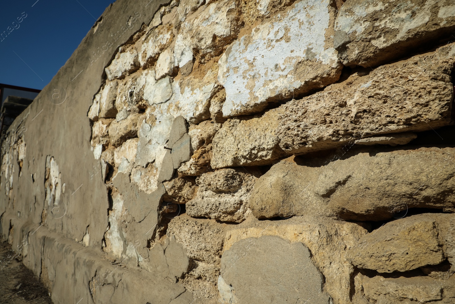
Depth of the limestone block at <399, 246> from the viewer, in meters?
0.989
